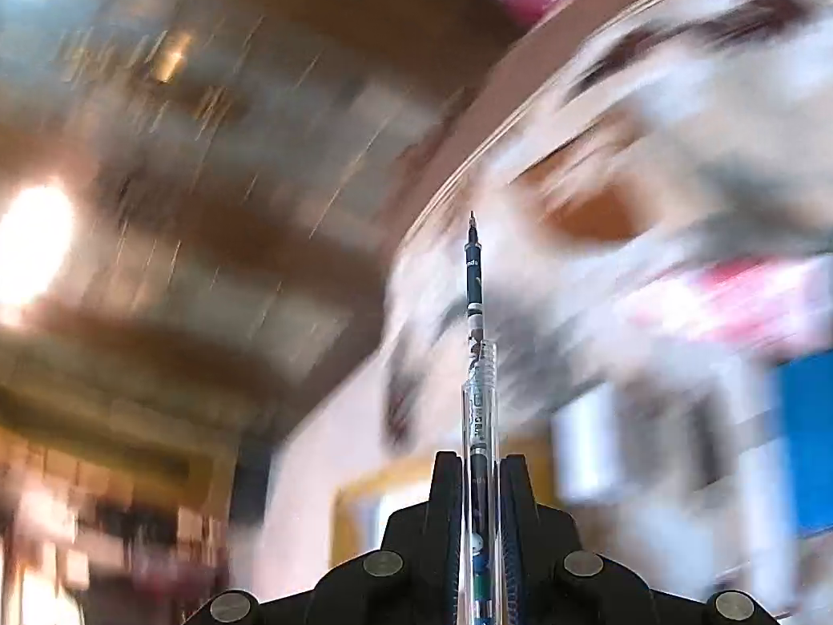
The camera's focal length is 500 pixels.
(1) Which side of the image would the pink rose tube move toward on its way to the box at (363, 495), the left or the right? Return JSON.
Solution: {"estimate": "left"}
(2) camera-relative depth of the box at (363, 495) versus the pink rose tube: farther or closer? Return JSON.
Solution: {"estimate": "farther"}
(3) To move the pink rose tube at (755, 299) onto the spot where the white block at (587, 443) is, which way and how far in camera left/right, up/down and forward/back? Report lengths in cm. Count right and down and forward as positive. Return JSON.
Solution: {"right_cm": -6.3, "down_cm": 6.2, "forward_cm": 3.7}
